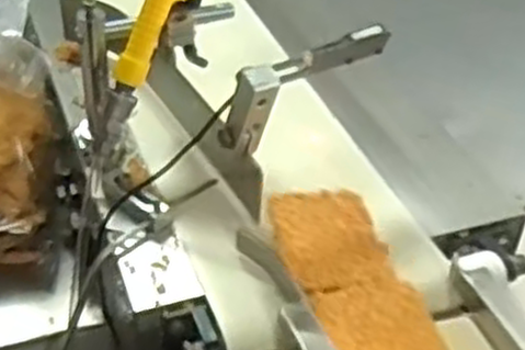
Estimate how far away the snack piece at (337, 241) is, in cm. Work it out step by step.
Edge pixels: (312, 191), (342, 288)
True span ≈ 6.9 cm
Apparent span = √((342 − 312)² + (288 − 191)²) = 102 px
Focal length ≈ 850 px
Depth = focal length × true span ÷ apparent span = 850 × 6.9 ÷ 102 = 57.5 cm
